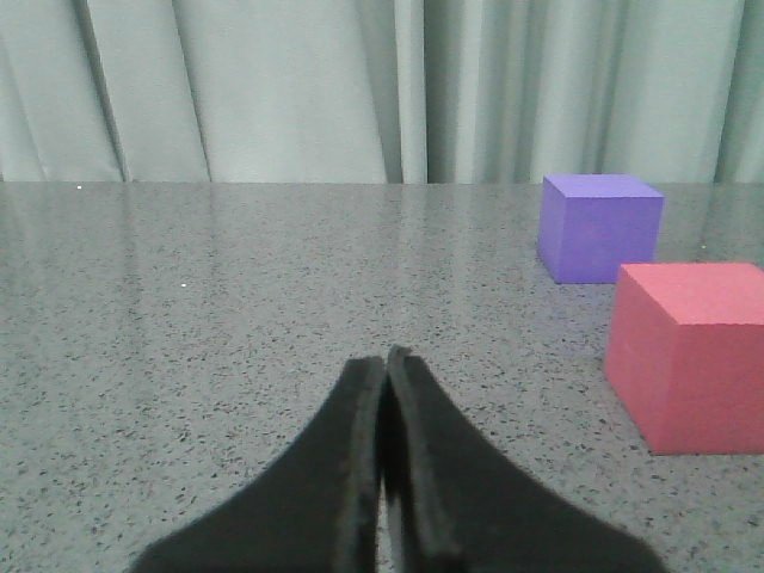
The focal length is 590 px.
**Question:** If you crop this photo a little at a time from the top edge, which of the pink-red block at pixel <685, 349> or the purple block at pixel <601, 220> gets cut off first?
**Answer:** the purple block

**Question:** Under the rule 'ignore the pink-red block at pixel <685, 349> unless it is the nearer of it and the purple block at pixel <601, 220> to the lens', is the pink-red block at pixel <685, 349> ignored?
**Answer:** no

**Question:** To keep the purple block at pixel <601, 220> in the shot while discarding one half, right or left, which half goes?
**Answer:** left

